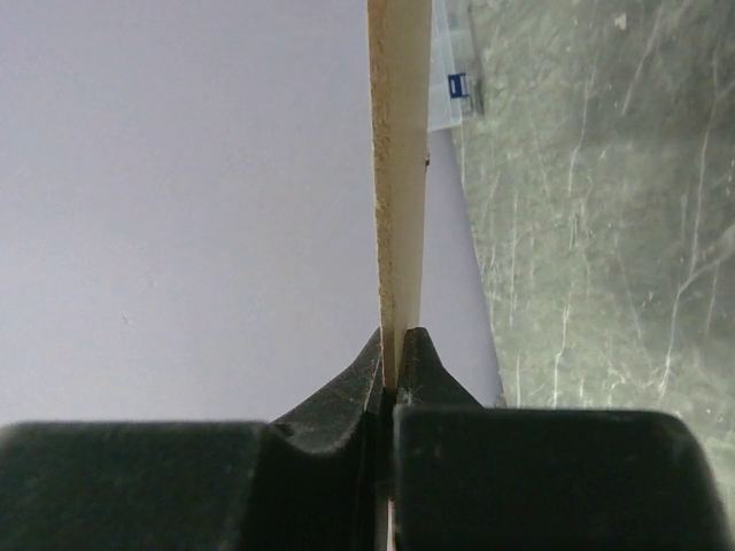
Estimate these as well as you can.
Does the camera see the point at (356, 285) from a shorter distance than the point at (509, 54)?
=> no
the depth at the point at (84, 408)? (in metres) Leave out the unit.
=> 0.623
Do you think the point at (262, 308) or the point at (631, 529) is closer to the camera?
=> point at (631, 529)
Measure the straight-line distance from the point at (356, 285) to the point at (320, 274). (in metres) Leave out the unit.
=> 0.051
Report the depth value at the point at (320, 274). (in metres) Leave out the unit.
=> 0.677
